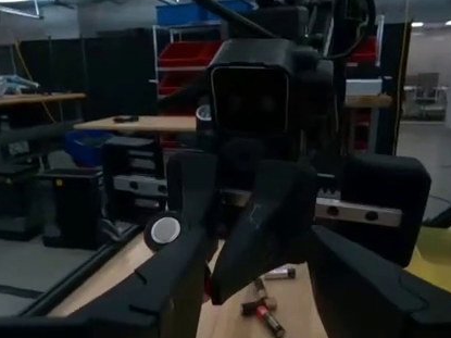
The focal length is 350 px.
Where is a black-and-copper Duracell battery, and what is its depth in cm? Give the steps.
Position in the image: (263, 313)
Opposite edges: (257, 306), (282, 336)
Size in the image = sqrt((282 - 257)**2 + (336 - 306)**2) = 39 px
Real size ~ 5.0 cm
Depth = focal length * real size / size in the image = 350 * 5.0 / 39 = 44.9 cm
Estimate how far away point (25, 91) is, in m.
3.821
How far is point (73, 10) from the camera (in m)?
5.005
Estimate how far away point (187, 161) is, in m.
0.194
